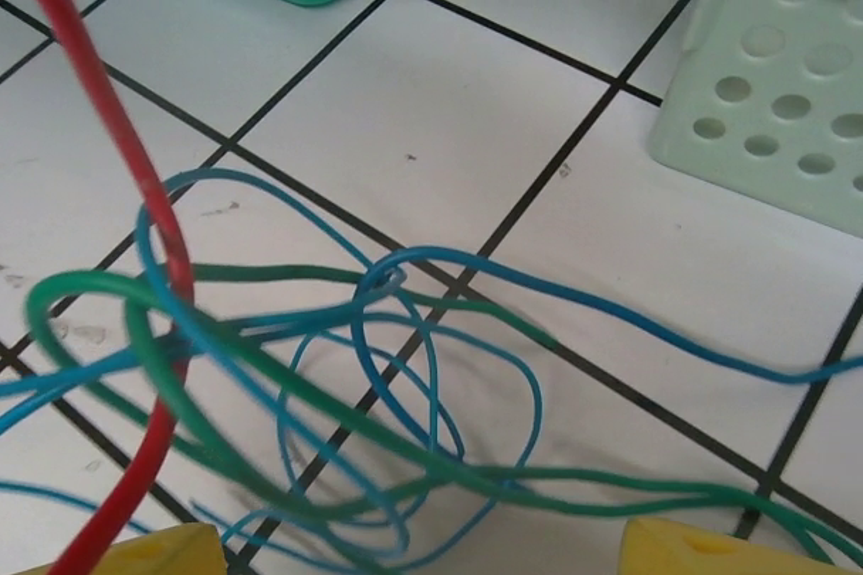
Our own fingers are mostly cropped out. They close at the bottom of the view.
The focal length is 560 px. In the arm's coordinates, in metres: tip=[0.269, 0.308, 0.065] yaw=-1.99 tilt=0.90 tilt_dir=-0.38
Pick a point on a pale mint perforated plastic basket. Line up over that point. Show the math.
Pale mint perforated plastic basket: pixel (760, 119)
Where the gripper would land: (431, 570)
Offset right in the picture ≈ 0.094 m
Offset up in the picture ≈ 0.110 m
Picture right, in the arm's axes = (cos(yaw), sin(yaw)) = (cos(-1.99), sin(-1.99)) = (-0.407, -0.913)
Picture up, in the arm's axes = (-sin(yaw), cos(yaw)) = (0.913, -0.407)
Move = offset right × picture right + offset up × picture up = 0.094 × (-0.407, -0.913) + 0.110 × (0.913, -0.407) = (0.062, -0.131) m
New position = tip + move = (0.269, 0.308) + (0.062, -0.131) = (0.331, 0.177) m
Length of the move = √(0.062² + (-0.131)²) = 0.145 m
Already lined up (within 0.02 m)? 0.145 ≥ 0.02, so no
